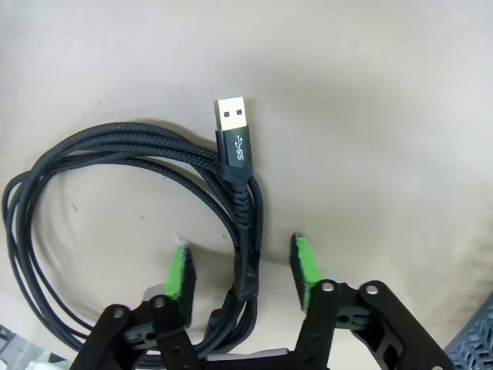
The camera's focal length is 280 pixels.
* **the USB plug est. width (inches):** 0.5
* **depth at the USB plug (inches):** 4.2
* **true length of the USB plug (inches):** 1.4
